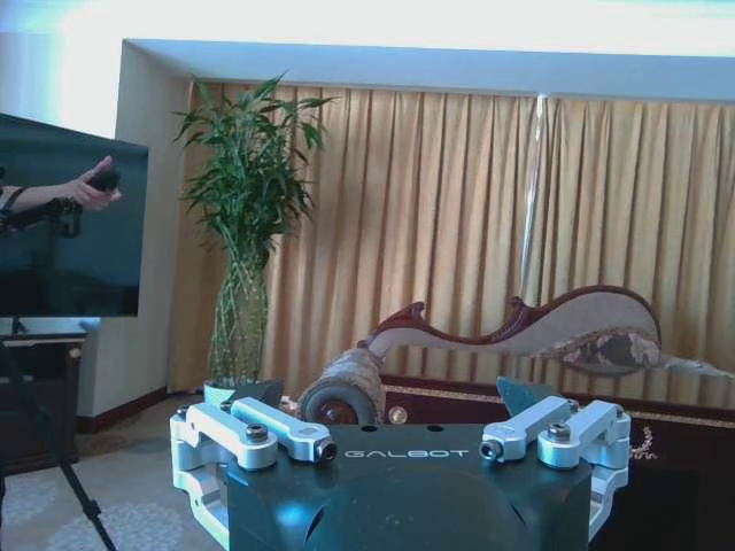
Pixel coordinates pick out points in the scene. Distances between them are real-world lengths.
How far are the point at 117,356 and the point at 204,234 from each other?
1008mm

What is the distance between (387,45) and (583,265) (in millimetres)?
1952

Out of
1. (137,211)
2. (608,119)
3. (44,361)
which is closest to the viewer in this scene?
(44,361)

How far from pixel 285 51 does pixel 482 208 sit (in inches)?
63.73

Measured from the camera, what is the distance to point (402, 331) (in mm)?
2631

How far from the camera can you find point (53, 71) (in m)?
2.60

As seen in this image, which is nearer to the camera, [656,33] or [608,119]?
[656,33]

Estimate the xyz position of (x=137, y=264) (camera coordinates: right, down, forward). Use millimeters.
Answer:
(-1278, -95, 2478)

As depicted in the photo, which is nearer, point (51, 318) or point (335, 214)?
point (51, 318)

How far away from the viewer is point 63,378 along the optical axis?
216.0cm

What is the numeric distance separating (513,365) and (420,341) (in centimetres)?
124.6

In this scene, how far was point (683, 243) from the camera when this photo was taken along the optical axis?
3.08 meters

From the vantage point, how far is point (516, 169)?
312.9 cm

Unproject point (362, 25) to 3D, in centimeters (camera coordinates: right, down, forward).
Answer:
(-3.7, -137.2, 240.3)

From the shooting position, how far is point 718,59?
7.438 feet

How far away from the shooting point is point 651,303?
3.06 metres

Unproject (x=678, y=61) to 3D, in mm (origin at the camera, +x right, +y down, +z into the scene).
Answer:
(1606, -1147, 2329)

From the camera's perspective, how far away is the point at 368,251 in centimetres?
324.8

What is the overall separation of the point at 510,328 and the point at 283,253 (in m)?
1.66

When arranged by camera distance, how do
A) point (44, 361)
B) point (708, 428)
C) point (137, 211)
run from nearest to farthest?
point (708, 428) → point (44, 361) → point (137, 211)

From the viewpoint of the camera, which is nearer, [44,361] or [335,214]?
[44,361]

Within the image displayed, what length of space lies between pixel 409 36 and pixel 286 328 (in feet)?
6.72

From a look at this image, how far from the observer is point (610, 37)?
228.5cm
